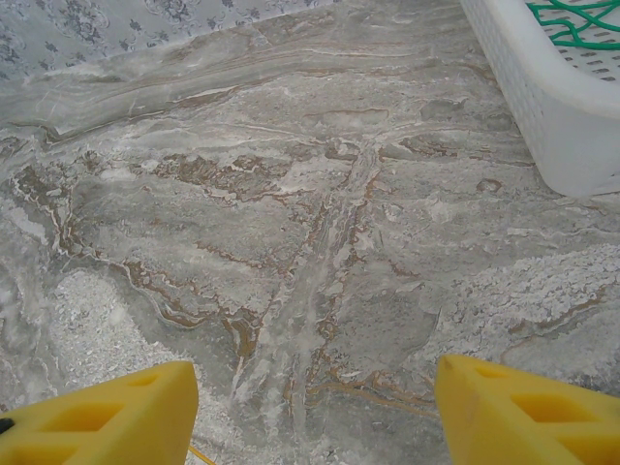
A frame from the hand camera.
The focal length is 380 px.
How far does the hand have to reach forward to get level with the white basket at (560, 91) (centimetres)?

7.3

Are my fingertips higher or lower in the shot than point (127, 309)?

lower

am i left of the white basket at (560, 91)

yes

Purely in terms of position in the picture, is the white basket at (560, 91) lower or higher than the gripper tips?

higher

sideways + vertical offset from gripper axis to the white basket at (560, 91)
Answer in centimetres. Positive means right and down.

[8.8, -6.1]

